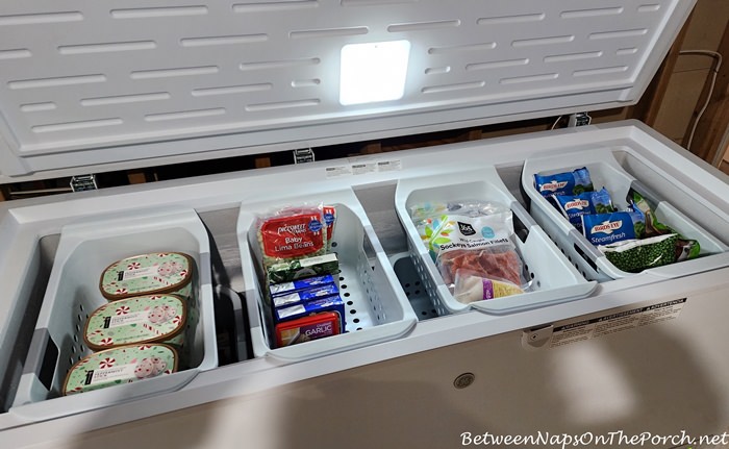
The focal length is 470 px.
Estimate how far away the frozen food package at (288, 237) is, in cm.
98.7
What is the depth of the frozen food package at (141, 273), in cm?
88.4
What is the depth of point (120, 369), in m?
0.71
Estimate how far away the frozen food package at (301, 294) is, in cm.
89.6
